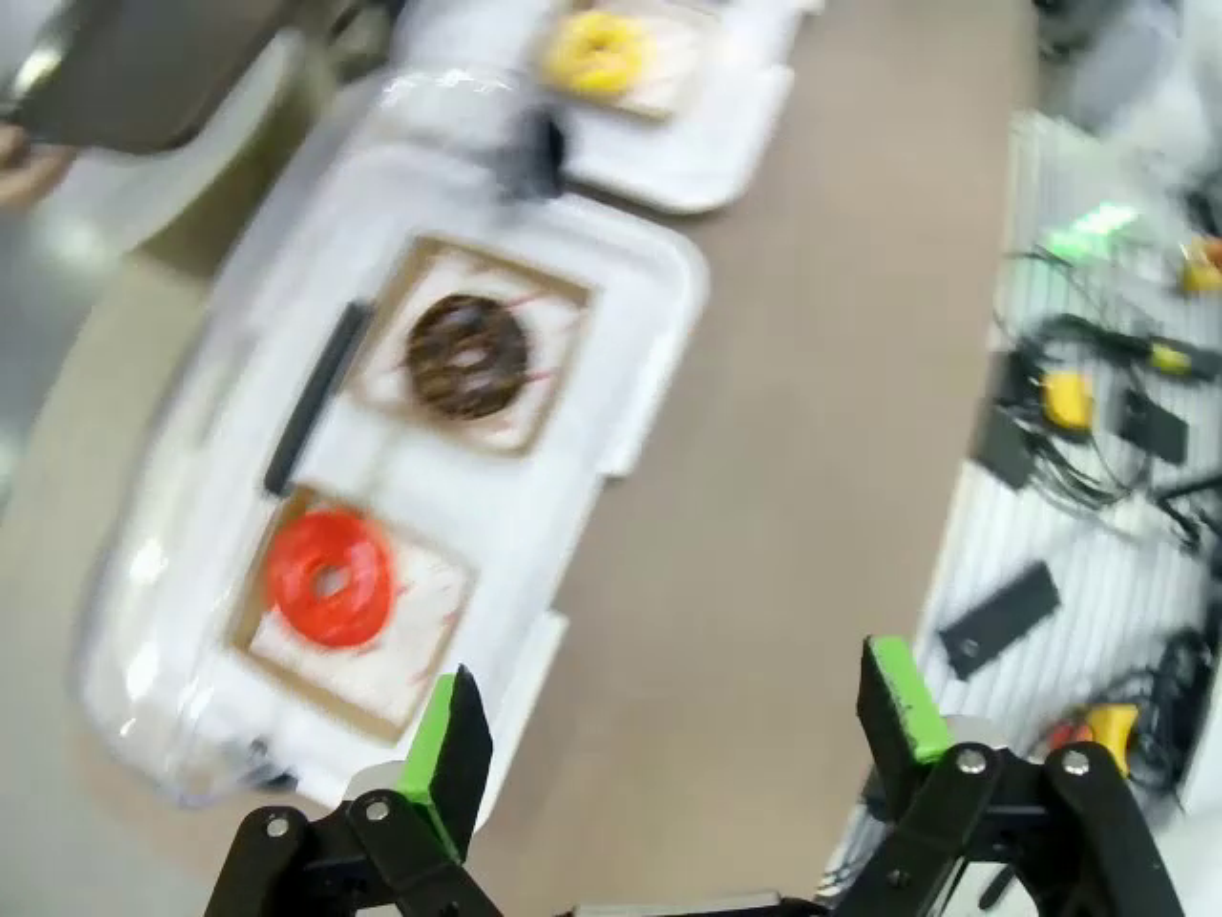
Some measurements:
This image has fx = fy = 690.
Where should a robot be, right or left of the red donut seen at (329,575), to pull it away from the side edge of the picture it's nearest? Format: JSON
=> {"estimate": "right"}
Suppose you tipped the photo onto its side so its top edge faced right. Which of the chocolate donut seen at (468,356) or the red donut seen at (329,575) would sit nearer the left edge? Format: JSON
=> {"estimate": "the red donut"}
